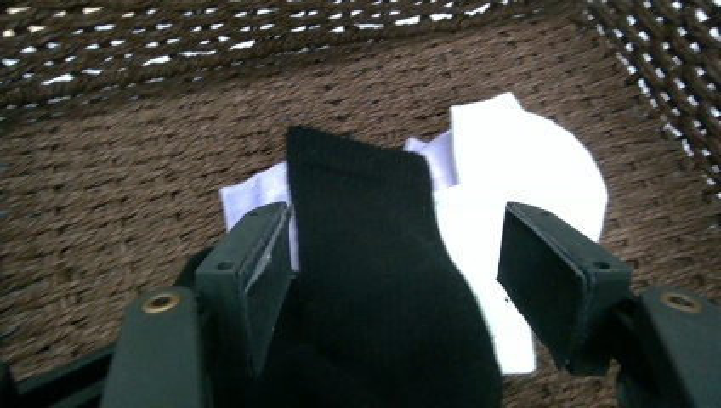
Question: Which one is farther, camera-wise: the spot at column 526, row 28 or the spot at column 244, row 209?
Answer: spot at column 526, row 28

Question: What is the true 3D distance from the white sock at column 526, row 170 to the black sock at column 374, row 255 (mm)? Number only.
Answer: 88

Question: What is the Euclidean distance between the spot at column 686, row 28 and the spot at column 26, row 113 (mm)? Number only.
Answer: 363

Question: Check whether the white sock at column 526, row 170 lies at a greater depth than the black sock at column 374, row 255. Write 1 for yes and 0 for no.
Answer: 1

Question: is the spot at column 109, row 191 nearer to camera compared to the spot at column 633, row 145
Write 1 for yes and 0 for no.
Answer: 1

Question: Give me the range from the camera to the spot at column 686, row 28. In mm, please. Number only.
Answer: 199

Question: The spot at column 371, row 29 and the spot at column 633, row 145: distance (mm)? Number only.
Answer: 176

Question: please estimate depth for the spot at column 371, row 29
In mm, please. Number only.
Answer: 232

